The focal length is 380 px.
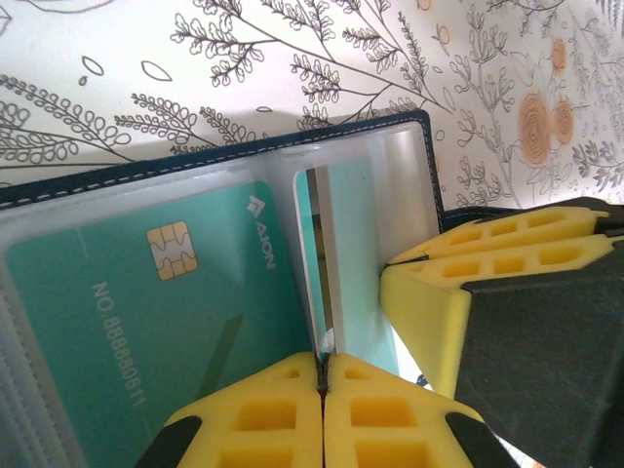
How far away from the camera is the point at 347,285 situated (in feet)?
0.372

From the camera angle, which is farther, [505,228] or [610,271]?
[505,228]

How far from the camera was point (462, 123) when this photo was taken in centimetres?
16.6

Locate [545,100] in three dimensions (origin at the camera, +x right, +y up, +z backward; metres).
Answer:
(0.132, 0.076, -0.215)

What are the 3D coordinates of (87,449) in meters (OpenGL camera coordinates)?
(-0.044, -0.042, -0.073)

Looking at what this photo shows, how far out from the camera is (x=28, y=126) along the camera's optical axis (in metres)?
0.075

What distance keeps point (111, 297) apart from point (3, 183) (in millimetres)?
30

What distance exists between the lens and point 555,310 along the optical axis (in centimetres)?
8.3

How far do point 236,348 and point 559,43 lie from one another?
25.3 cm

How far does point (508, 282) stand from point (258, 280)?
6.0cm

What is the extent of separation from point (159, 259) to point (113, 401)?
3.0 cm

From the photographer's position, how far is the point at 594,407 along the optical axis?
85mm

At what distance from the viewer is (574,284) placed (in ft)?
0.259

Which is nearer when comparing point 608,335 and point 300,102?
point 608,335

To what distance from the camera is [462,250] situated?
11.8cm

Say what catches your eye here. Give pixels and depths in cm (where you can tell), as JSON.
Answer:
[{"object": "green chip card", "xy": [127, 312], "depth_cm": 7.8}, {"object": "clear sleeve", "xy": [319, 292]}]

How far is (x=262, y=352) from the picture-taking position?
0.096 meters

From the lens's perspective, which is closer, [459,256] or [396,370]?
[459,256]
